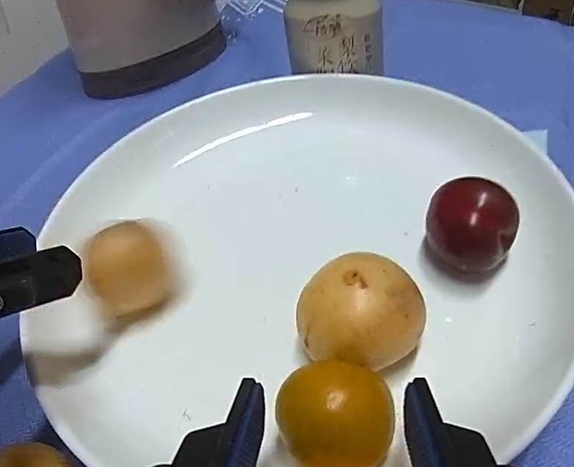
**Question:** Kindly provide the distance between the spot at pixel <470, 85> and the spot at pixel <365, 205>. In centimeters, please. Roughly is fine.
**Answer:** About 17 cm.

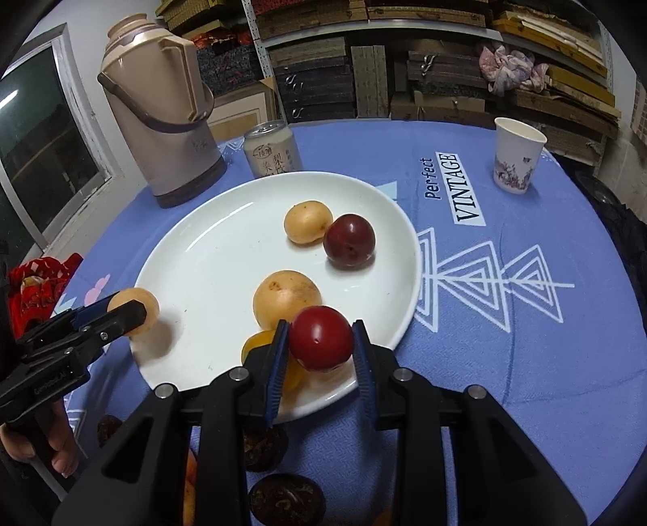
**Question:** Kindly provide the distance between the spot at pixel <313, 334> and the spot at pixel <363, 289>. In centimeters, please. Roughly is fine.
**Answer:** About 9 cm.

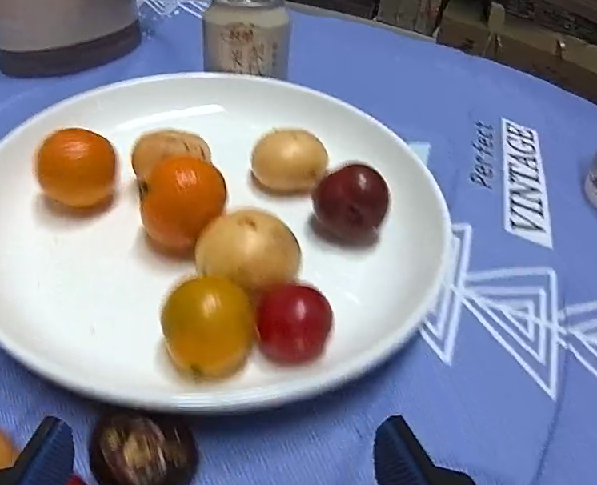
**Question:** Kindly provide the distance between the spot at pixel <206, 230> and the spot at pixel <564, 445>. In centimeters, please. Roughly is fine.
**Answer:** About 20 cm.

